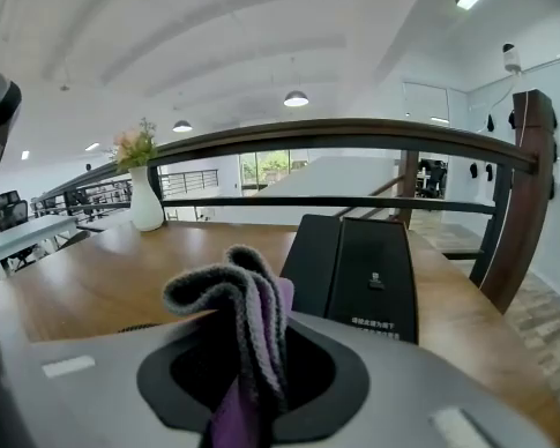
[request] Compute the depth of the telephone at pixel (x=367, y=275) in camera coordinates. (Unit: mm) Reply in plain English.
[reply] Depth: 176 millimeters.
[request] Between the spot at (x=327, y=304) and the spot at (x=251, y=81), what's closest to the camera? Reply in plain English.
[reply] The spot at (x=327, y=304) is the nearer one.
[request] So how much further back is the spot at (x=141, y=162) than the spot at (x=125, y=264), then? (Unit: mm) Reply in plain English.
[reply] That's about 155 millimeters.
